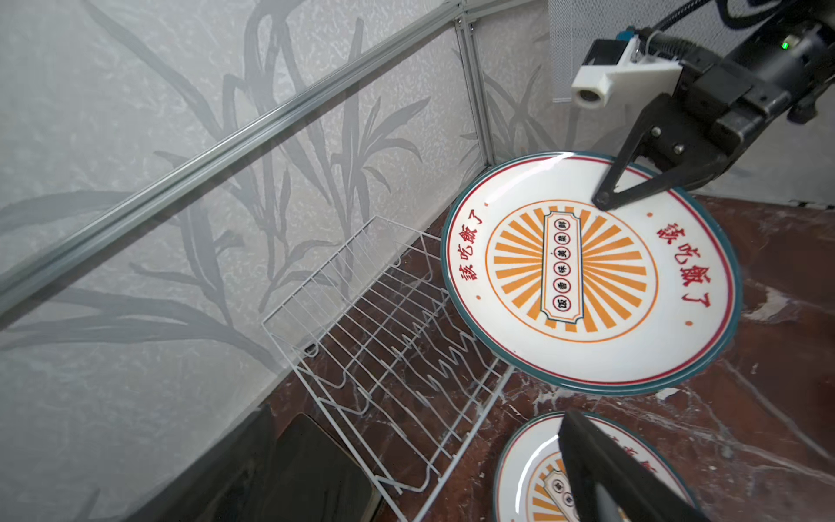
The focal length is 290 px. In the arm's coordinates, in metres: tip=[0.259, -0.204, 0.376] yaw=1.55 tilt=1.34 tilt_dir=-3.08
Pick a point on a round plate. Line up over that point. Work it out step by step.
Round plate: pixel (598, 298)
Spot straight below the gripper: below the image
Gap right in the image ≈ 0.109 m
Gap up in the image ≈ 0.107 m
Image right, in the arm's axes = (cos(yaw), sin(yaw)) = (cos(1.55), sin(1.55)) = (0.021, 1.000)
Image up, in the arm's axes = (-sin(yaw), cos(yaw)) = (-1.000, 0.021)
Move = gap right × image right + gap up × image up = 0.109 × (0.021, 1.000) + 0.107 × (-1.000, 0.021) = (-0.105, 0.111) m
Goal = tip + move = (0.259, -0.204) + (-0.105, 0.111) = (0.154, -0.093) m
Distance to move = √((-0.105)² + 0.111²) = 0.153 m
Lined up already (within 0.02 m)? 0.153 ≥ 0.02, so no
